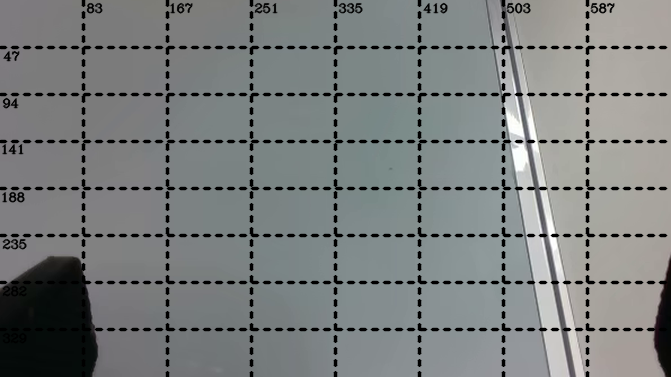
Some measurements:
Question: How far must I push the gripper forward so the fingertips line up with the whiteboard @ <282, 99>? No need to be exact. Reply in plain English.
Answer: That'd be 34 centimeters.

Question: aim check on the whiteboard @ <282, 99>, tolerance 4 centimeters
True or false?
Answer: False.

